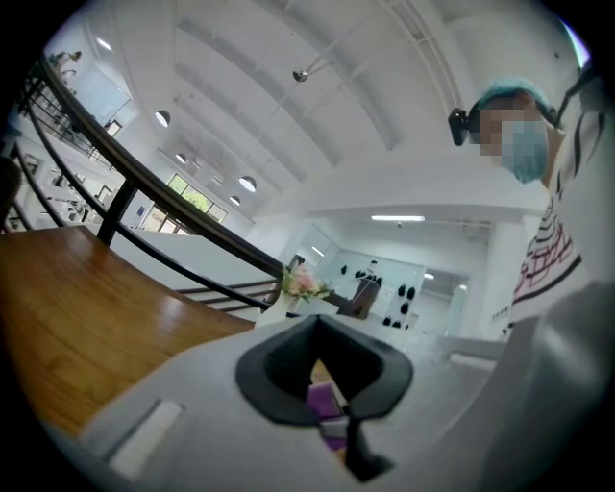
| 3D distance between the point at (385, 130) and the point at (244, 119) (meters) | 3.68 |
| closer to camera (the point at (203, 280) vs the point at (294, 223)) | point at (203, 280) |
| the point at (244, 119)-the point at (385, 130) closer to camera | point at (385, 130) |
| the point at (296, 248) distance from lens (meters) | 3.84 |
